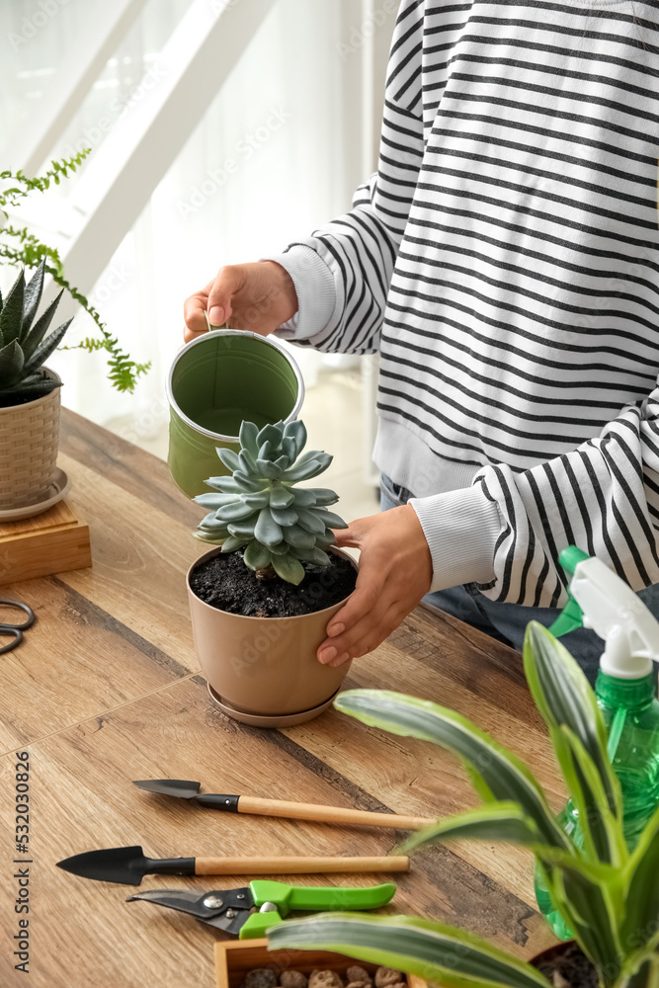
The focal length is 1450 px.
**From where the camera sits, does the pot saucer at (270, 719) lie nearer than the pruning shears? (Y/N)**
N

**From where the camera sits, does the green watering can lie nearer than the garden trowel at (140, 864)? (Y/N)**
N

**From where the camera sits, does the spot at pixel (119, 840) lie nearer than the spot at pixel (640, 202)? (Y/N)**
Y

